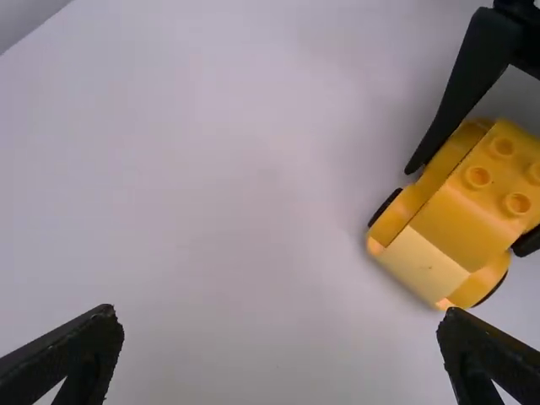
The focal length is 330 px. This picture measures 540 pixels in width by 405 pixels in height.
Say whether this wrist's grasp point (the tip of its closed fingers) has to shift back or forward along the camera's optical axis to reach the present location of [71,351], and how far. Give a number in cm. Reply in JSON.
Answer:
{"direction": "back", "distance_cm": 2.2}

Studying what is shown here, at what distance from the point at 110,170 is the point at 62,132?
0.05 m

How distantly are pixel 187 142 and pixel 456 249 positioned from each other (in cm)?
16.5

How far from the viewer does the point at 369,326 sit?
16.8cm

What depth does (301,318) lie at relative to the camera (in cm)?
17.3

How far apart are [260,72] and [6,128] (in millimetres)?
188

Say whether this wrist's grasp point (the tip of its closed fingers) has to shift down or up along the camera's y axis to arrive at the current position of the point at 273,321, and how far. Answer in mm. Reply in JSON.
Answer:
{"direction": "down", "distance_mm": 27}

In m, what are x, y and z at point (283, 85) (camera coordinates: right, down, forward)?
(0.004, -0.079, 0.217)

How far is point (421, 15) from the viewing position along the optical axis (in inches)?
8.70

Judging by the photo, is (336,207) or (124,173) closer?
(336,207)

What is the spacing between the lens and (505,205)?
0.12m

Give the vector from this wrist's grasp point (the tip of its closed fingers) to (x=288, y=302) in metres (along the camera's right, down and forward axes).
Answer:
(0.006, 0.017, 0.082)

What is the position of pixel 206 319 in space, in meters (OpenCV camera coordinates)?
(-0.039, 0.062, 0.179)

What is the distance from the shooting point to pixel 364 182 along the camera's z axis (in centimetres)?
19.1

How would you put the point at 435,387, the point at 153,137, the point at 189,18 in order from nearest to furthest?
the point at 435,387 < the point at 153,137 < the point at 189,18

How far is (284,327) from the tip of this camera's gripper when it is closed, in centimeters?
8.4

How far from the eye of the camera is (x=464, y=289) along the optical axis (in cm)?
14.0

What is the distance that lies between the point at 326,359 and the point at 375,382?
0.03 metres

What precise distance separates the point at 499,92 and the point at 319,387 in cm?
19.9

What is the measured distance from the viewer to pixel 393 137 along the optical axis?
197 millimetres

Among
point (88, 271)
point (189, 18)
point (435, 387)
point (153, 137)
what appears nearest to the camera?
point (435, 387)

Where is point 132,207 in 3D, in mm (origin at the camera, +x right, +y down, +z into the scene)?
(-90, 1, 205)

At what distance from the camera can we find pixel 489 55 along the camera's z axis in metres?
0.13

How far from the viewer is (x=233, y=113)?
216mm

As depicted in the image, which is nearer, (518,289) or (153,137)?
(518,289)

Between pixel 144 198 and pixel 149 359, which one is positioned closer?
pixel 149 359

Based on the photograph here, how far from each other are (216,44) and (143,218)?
0.13m
